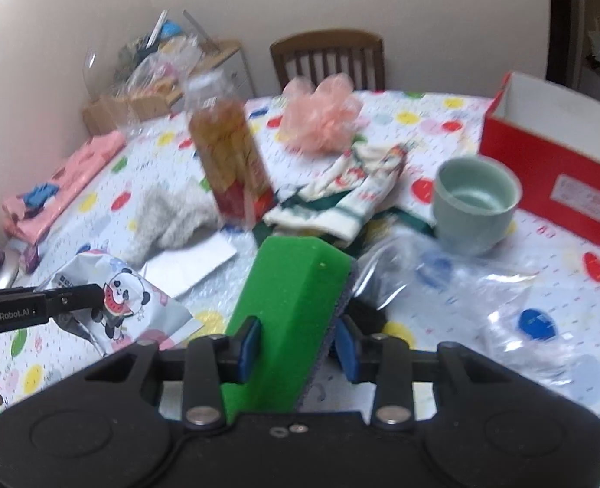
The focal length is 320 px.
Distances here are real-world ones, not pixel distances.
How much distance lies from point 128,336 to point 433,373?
8.02 inches

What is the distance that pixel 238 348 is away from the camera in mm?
105

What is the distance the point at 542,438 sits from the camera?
43 mm

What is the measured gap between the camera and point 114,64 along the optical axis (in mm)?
840

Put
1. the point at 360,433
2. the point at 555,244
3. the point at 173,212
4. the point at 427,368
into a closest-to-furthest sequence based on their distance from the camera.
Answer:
the point at 360,433 → the point at 427,368 → the point at 555,244 → the point at 173,212

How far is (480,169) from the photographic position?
29.3cm

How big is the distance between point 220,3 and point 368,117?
0.985 m

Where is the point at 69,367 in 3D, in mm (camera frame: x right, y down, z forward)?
(-288, 153, 304)

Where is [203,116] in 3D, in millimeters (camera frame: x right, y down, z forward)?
(-96, -128, 297)

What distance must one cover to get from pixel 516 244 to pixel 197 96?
1.225 ft

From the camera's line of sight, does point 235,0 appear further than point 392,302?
Yes

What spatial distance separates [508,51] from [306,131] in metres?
1.117

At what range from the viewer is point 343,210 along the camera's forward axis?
307mm

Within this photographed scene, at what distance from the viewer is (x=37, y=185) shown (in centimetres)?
68.7

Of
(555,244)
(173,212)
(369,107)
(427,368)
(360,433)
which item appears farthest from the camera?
(369,107)

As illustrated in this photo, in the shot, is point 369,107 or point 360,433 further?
point 369,107

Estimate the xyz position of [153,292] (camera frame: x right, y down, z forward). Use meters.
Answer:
(-0.111, 0.036, 0.226)

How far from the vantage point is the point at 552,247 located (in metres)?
0.287

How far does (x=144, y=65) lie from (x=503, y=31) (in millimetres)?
1292

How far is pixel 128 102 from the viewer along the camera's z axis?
70.3cm

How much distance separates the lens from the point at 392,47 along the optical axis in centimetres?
104.5

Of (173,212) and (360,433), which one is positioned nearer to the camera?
(360,433)

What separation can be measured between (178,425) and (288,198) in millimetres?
346
